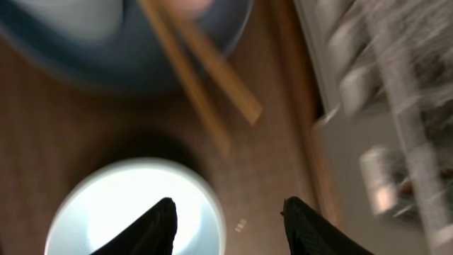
The blue plate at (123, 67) lies roughly 169 millimetres from the fingertips.
